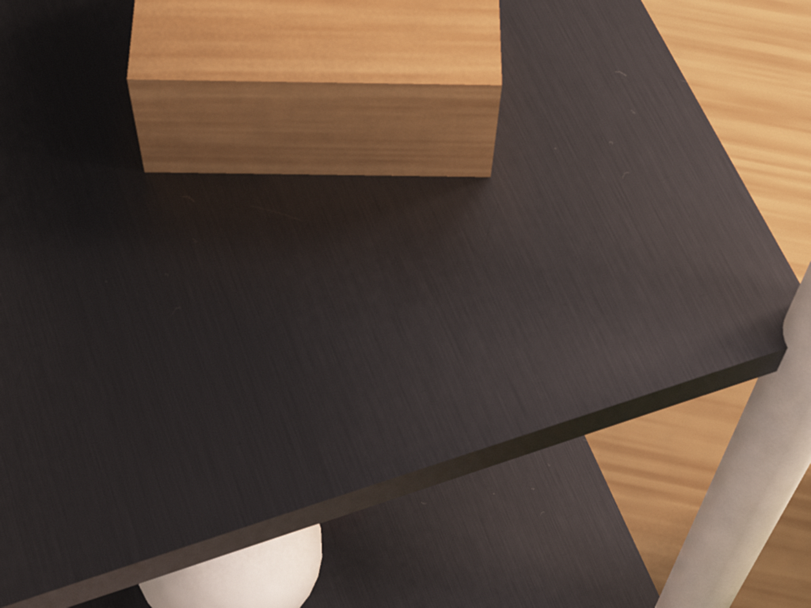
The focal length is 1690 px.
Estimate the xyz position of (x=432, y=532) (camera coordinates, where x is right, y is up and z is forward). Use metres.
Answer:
(0.009, -0.074, 0.551)

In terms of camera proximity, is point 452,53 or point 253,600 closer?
point 452,53

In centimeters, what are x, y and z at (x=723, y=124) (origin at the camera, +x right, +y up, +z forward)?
(12.2, 6.9, 64.9)

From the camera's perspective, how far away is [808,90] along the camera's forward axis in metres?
0.658

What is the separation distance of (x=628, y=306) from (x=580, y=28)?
7.7cm

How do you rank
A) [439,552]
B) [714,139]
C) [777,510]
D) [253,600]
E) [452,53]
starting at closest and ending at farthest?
1. [452,53]
2. [714,139]
3. [777,510]
4. [253,600]
5. [439,552]

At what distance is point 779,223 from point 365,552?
203 millimetres

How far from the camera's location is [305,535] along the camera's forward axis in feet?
1.646

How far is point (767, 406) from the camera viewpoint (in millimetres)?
384

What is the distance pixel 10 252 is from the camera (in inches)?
14.55

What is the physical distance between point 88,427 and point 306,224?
0.066m

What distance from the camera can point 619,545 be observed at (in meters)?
0.550

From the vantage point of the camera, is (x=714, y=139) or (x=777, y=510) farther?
(x=777, y=510)

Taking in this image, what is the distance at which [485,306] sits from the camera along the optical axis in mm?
366

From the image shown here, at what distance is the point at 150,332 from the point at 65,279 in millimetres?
23

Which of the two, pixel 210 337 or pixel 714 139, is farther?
pixel 714 139

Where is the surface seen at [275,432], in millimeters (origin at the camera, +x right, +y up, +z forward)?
(-27, -27, 350)

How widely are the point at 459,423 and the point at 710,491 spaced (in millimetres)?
113

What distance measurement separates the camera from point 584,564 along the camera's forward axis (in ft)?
1.793

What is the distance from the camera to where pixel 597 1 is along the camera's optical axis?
16.11 inches

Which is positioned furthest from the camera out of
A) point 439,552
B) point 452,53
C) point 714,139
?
point 439,552

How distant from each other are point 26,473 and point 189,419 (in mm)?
35

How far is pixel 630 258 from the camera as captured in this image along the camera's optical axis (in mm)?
373
